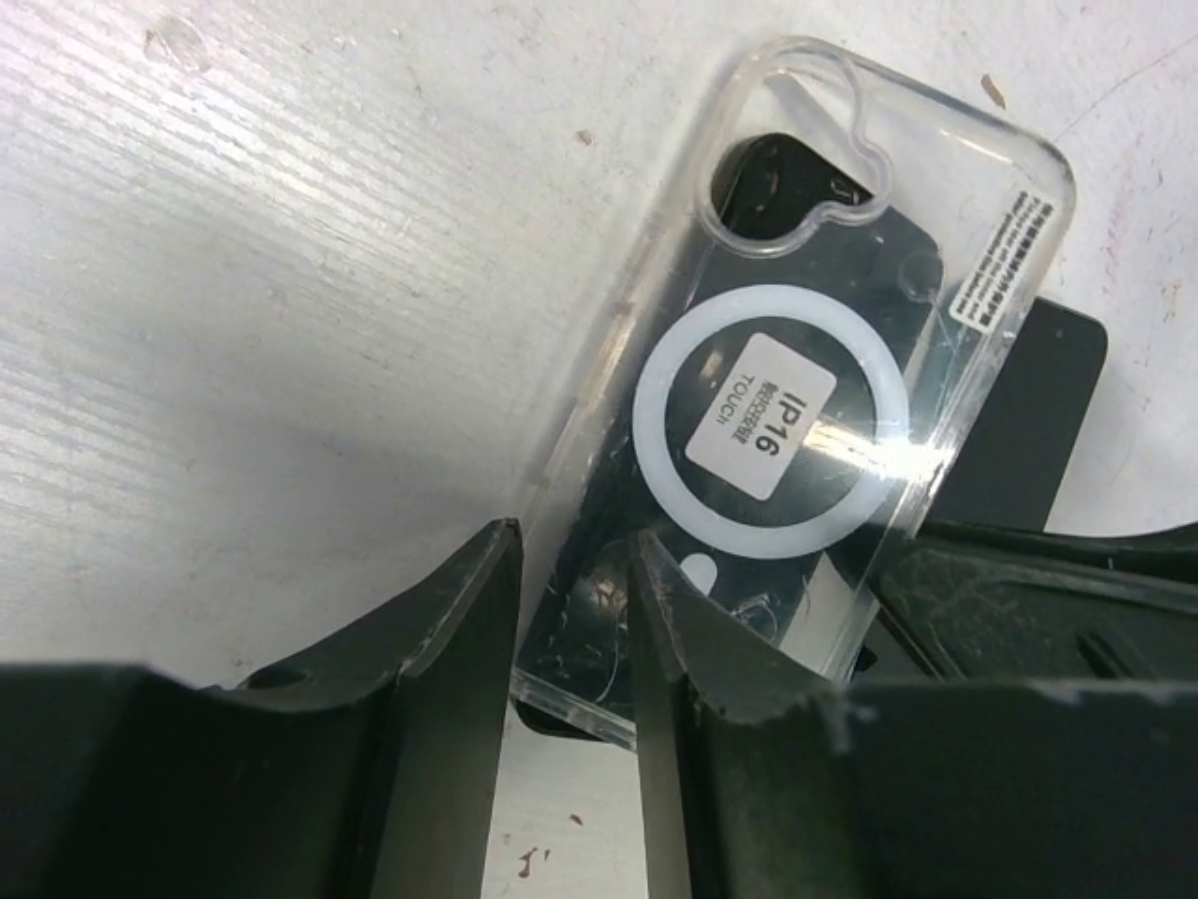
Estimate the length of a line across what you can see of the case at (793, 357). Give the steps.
Physical span ≈ 17.7 cm
Endpoints: (606, 738), (926, 88)
Apparent span = √((926 − 606)² + (738 − 88)²) = 724 px
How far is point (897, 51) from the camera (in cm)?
17.9
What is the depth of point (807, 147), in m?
0.16
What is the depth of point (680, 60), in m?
0.15
